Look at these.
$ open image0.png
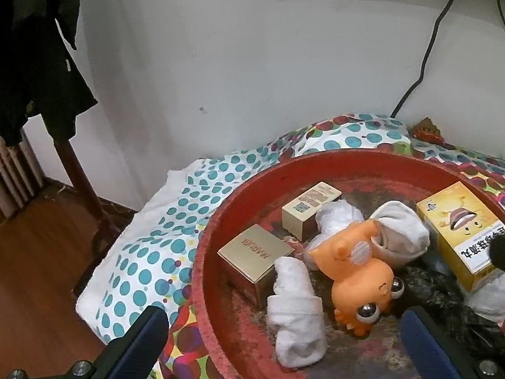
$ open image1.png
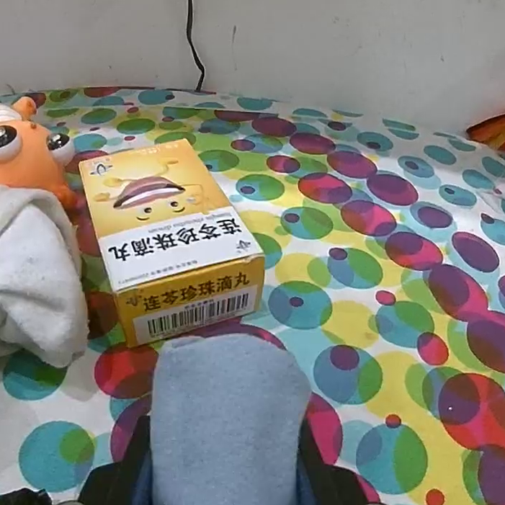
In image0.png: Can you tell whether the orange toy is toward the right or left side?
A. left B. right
B
